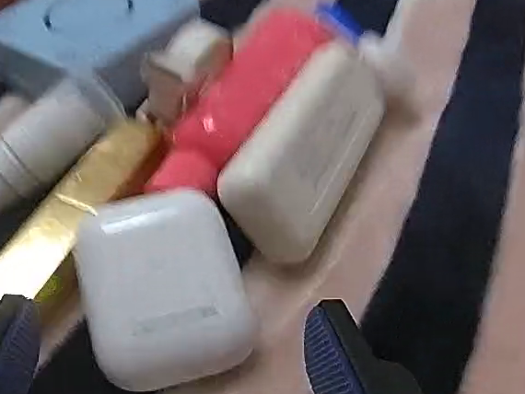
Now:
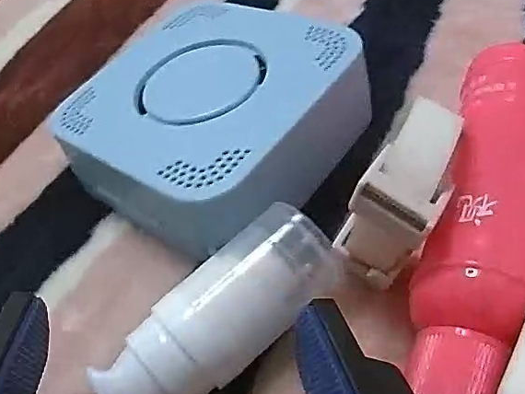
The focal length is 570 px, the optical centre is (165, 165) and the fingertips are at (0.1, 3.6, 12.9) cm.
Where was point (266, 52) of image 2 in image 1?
out of view
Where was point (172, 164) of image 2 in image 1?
[56, 51]
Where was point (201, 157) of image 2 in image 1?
[75, 49]
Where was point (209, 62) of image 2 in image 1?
[97, 0]
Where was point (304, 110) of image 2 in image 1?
[147, 30]
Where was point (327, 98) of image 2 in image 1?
[164, 26]
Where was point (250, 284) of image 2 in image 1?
[61, 116]
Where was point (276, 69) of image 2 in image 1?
[138, 8]
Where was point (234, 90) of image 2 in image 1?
[110, 18]
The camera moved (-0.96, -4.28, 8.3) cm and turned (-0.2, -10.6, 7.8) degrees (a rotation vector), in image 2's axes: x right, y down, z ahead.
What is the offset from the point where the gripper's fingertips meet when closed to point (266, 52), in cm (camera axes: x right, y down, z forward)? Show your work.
In image 1: out of view, so can't triangulate
Depth ≈ 16.7 cm
Right of the camera = (x − centre x) × depth ÷ focal length = (266 − 165) × 16.7 ÷ 570 = 3.0 cm
Down from the camera = (y − centre y) × depth ÷ focal length = (52 − 165) × 16.7 ÷ 570 = -3.3 cm
From the fingertips = (right, down, depth) − fingertips = (3.0, -3.3, 16.7) − (0.1, 3.6, 12.9) = (2.9, -6.9, 3.8) cm
Would closing now pinch that exact spot? no
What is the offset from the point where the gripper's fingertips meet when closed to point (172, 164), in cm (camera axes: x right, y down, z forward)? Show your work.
In image 1: (56, 51)
Lens distortion: small
With the camera's turn undone = (56, 51) rotated by (0.2, 10.6, -7.8) degrees = (148, 60)
Disparity in y = 60 − 164 = -104 px
Pixels from centre = 60 − 165 = -105 px
Depth = (focal length × move down − pixels from centre × move ahead) ÷ disparity = (570 × (-4.28) − (-105) × 8.3) ÷ (-104) = (-2439.6 − (-871.5)) ÷ (-104) = -1568.1 ÷ (-104) = 15.1 cm
Right of the camera = (x − centre x) × depth ÷ focal length = (172 − 165) × 15.1 ÷ 570 = 0.2 cm
Down from the camera = (y − centre y) × depth ÷ focal length = (164 − 165) × 15.1 ÷ 570 = 0.0 cm
From the fingertips = (right, down, depth) − fingertips = (0.2, 0.0, 15.1) − (0.1, 3.6, 12.9) = (0.1, -3.6, 2.2) cm
Would closing now pinch that exact spot? no
